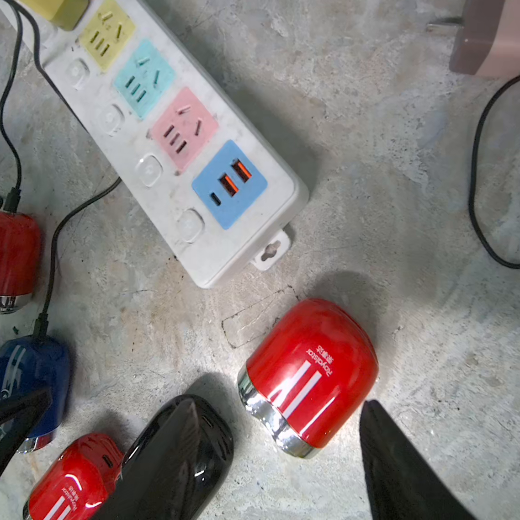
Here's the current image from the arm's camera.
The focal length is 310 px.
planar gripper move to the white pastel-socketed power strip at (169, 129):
6.2 centimetres to the left, then 6.3 centimetres up
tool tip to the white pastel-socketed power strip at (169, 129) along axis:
12.6 centimetres
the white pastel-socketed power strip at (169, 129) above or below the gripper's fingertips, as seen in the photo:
above
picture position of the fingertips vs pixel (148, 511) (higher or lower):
higher
